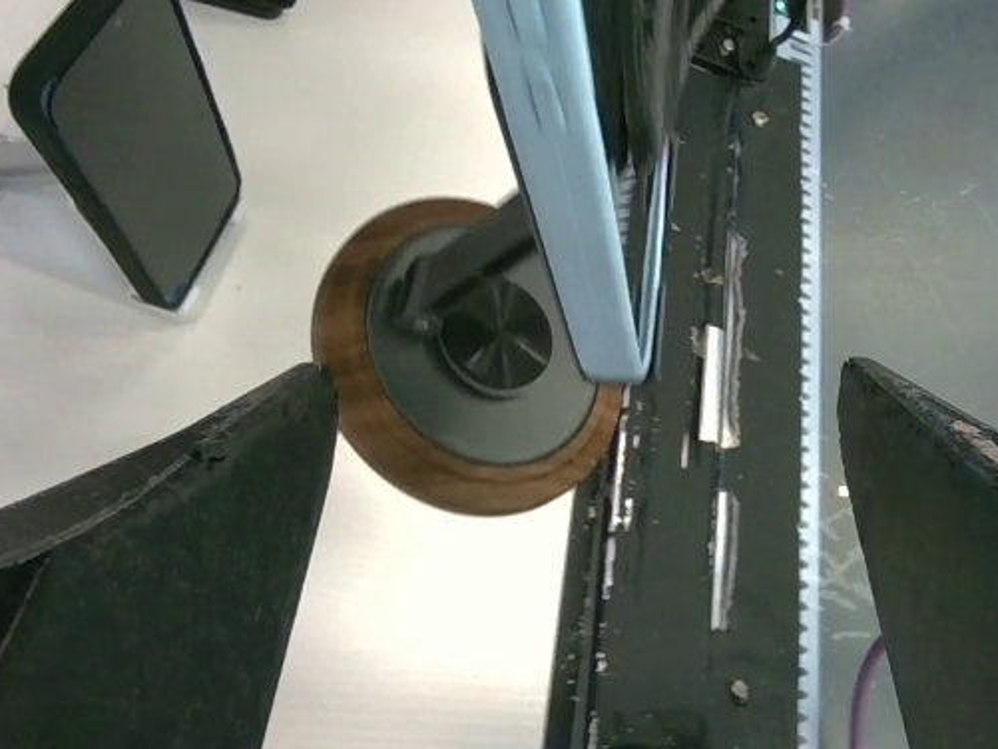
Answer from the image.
### Should a rope on the black phone be pulled leftwards to centre it in the frame?
1) yes
2) no
2

### If the frame stays fixed, which way must the picture move to put the black phone in the centre, right or left?
1) right
2) left
1

